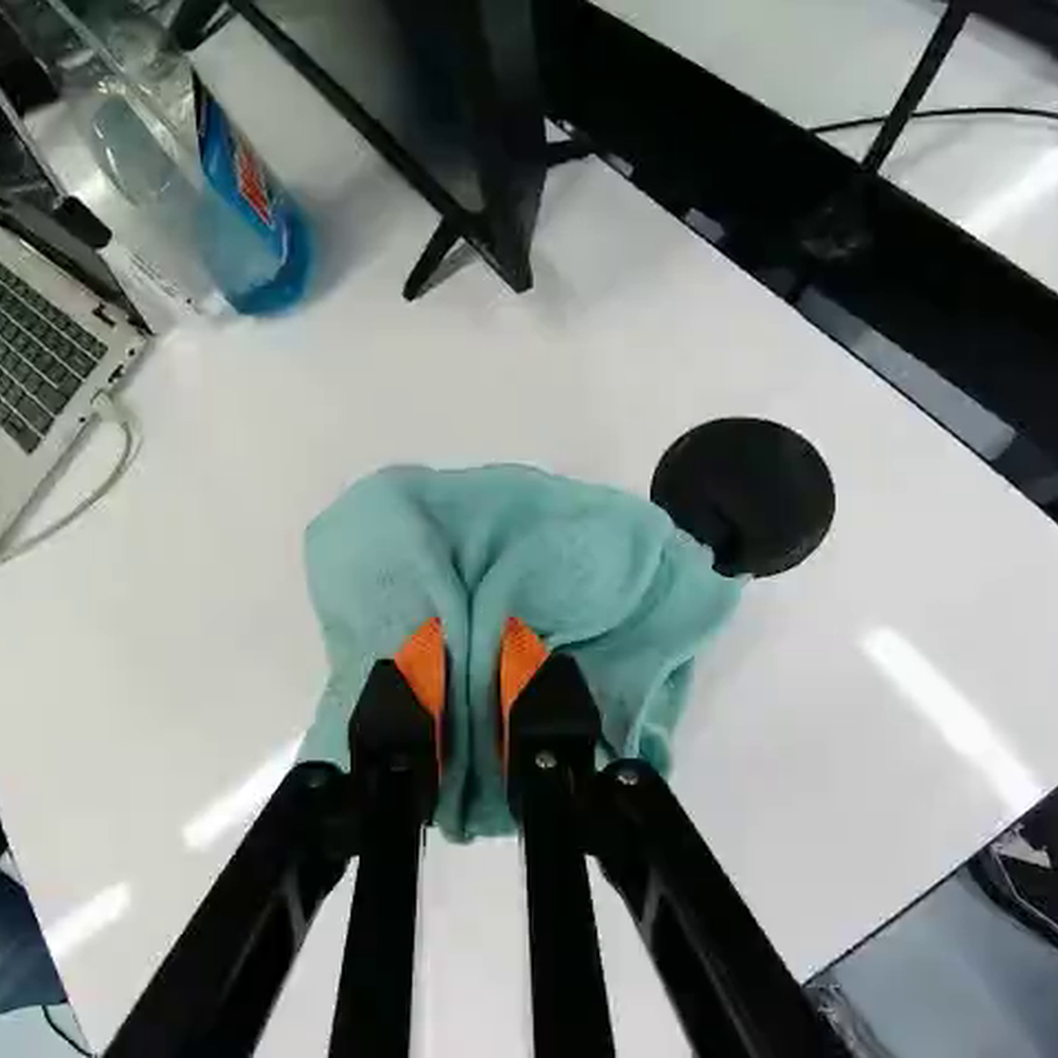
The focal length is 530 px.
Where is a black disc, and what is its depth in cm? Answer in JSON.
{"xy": [743, 486], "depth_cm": 27.7}
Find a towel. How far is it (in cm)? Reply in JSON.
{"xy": [474, 549], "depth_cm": 19.7}
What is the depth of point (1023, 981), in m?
0.747
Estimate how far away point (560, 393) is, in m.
0.314
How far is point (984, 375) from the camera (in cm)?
27.0
